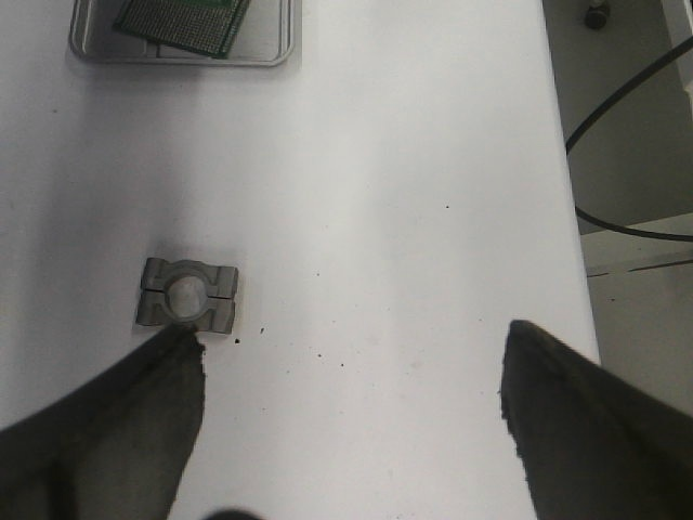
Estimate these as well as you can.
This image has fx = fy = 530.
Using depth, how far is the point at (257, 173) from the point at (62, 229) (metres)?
0.121 m
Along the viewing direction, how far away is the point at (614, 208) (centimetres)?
115.2 cm
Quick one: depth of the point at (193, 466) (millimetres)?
288 mm
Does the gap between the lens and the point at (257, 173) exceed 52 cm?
nope
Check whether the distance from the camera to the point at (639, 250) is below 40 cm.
nope
